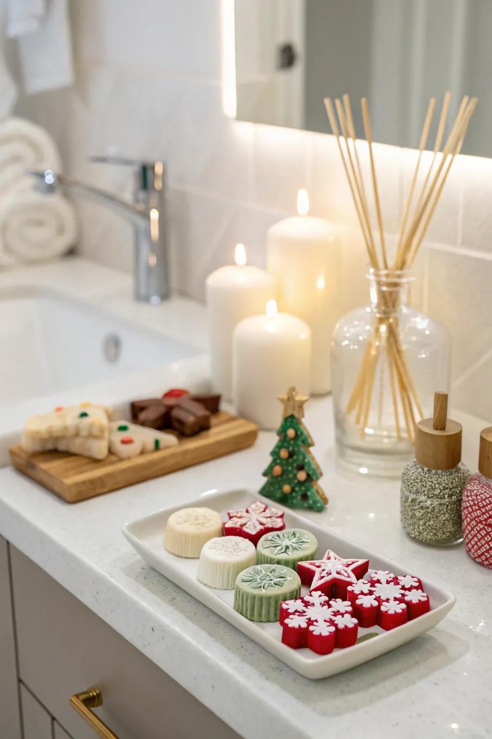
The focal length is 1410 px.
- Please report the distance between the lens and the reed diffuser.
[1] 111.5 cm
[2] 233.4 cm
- [1]
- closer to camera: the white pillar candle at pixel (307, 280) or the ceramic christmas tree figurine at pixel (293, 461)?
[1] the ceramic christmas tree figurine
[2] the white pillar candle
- [1]
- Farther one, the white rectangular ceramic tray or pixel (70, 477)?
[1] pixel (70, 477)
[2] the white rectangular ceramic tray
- [1]
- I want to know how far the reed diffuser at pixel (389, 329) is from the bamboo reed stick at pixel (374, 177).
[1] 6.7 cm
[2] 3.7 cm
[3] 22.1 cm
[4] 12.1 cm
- [4]
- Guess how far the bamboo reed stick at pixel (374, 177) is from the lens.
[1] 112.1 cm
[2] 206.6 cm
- [1]
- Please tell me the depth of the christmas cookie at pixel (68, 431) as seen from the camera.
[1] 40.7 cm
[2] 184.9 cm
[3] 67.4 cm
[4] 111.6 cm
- [4]
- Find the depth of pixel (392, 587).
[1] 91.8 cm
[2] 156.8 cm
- [1]
